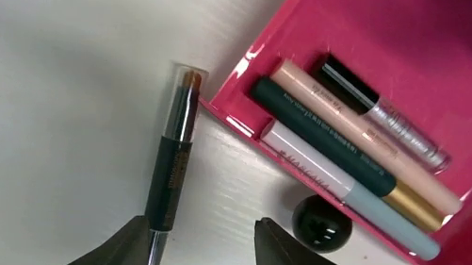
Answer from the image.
The black cap at (x=338, y=79) appears at a camera distance of 17.9 centimetres.
The black knob at (x=321, y=226) appears at a camera distance of 18.4 centimetres.
Measured end to end, the black cap at (x=338, y=79) is approximately 3.2 centimetres.
Width-wise, the black cap at (x=338, y=79) comes in at 1.3 centimetres.
The Euclidean distance from the black cap at (x=338, y=79) to the black knob at (x=321, y=226) measures 7.2 centimetres.
